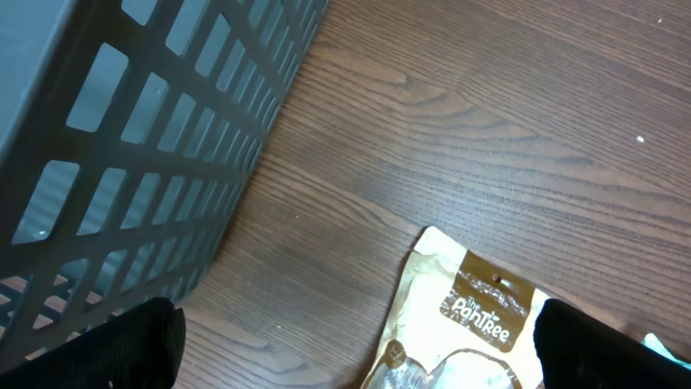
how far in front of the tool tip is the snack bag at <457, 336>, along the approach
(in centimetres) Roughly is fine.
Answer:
Approx. 15cm.
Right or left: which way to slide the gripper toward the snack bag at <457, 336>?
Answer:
Right.
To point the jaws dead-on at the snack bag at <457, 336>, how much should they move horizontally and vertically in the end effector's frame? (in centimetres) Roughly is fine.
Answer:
Right: 9cm and down: 17cm.
